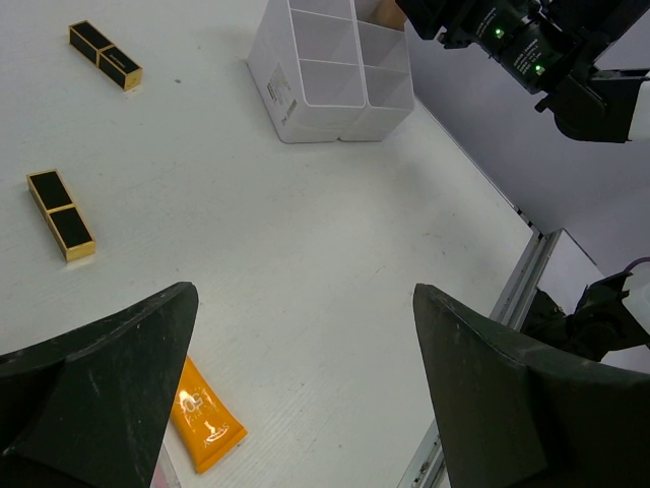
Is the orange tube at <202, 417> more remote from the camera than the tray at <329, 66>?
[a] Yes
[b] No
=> [b]
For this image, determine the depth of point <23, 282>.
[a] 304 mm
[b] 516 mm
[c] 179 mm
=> [a]
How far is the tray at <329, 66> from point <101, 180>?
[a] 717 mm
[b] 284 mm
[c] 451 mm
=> [b]
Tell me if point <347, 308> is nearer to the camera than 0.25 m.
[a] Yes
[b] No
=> [b]
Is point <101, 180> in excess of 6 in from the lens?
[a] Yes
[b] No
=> [a]
